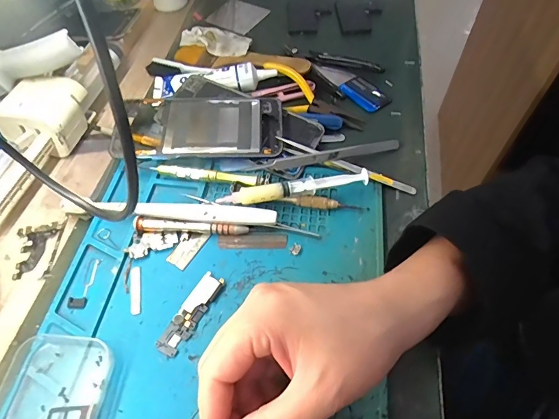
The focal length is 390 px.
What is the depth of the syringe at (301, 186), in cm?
33.5
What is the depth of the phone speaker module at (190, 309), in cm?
28.8
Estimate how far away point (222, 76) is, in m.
0.416
